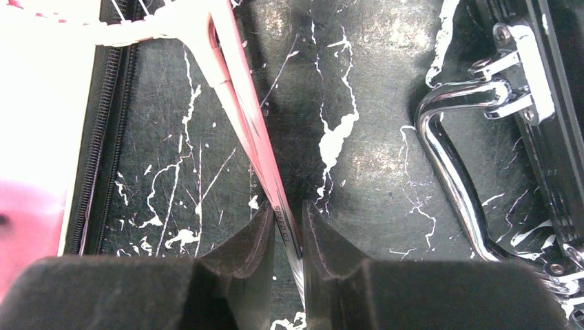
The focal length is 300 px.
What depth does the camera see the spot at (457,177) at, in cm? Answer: about 13.0 cm
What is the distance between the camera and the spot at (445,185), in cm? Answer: about 13.7 cm
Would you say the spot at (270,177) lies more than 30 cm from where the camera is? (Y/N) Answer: N
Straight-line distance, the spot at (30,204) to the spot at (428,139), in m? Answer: about 0.199 m
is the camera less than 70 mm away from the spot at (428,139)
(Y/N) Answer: N
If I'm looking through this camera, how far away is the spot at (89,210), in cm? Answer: about 15.7 cm
